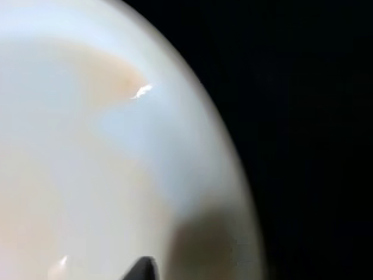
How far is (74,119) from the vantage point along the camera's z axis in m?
0.116

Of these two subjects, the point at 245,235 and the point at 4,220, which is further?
the point at 4,220

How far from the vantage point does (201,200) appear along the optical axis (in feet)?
0.329

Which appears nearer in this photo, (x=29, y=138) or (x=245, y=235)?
(x=245, y=235)

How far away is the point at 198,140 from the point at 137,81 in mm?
25

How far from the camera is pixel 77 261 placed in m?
0.111

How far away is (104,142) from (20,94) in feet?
0.110

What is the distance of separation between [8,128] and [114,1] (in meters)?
0.051

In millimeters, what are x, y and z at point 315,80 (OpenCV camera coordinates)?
(33, -15, 99)

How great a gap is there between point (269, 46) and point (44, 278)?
93 millimetres

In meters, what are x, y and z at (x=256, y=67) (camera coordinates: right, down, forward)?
(0.019, -0.020, 0.104)

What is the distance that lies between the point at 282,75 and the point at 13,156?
0.085 m

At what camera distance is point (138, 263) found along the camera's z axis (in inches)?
3.49

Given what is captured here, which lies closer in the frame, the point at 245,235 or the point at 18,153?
the point at 245,235

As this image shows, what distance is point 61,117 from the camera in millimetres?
117

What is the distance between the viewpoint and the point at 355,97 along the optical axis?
9.5cm

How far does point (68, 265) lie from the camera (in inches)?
4.41

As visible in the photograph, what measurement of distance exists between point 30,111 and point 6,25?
0.102 feet

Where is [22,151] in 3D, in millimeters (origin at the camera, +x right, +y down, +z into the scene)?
(-51, 4, 121)

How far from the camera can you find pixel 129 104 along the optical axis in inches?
4.33

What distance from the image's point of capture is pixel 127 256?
107mm
